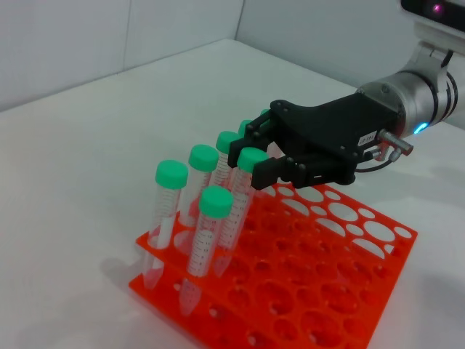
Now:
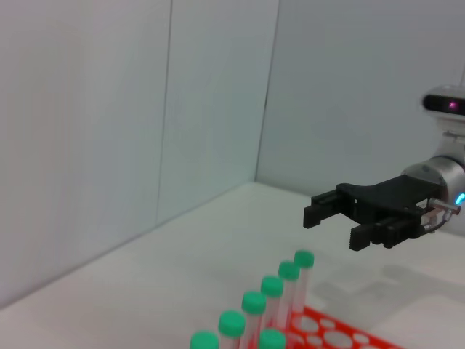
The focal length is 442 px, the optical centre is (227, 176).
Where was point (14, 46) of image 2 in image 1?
out of view
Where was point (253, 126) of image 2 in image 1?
out of view
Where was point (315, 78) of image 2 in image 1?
out of view
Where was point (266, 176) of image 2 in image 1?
[247, 36]
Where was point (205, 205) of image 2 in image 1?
[179, 57]
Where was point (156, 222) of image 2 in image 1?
[123, 65]
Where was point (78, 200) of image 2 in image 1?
[31, 19]
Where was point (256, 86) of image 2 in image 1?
out of view
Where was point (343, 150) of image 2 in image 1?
[335, 15]
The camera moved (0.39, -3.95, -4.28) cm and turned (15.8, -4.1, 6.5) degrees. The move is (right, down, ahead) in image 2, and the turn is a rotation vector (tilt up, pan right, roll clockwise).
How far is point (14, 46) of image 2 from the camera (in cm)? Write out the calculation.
Same point in image 1: out of view, so can't triangulate
Depth by eye: about 45.8 cm
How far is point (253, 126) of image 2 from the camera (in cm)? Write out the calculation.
Same point in image 1: out of view, so can't triangulate
Depth by eye: about 101.5 cm
